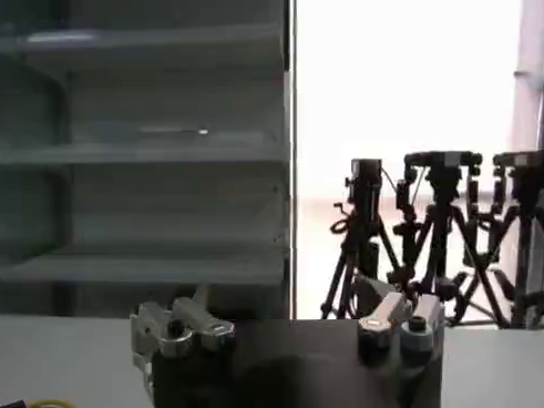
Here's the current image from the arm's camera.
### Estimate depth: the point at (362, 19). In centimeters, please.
It's roughly 153.9 cm from the lens.

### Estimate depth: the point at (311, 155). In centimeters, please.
It's roughly 158.6 cm from the lens.

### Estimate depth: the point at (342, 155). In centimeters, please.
It's roughly 158.1 cm from the lens.

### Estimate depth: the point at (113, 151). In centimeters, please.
It's roughly 108.2 cm from the lens.

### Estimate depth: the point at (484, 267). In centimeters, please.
It's roughly 119.8 cm from the lens.

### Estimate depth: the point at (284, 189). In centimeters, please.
It's roughly 140.2 cm from the lens.

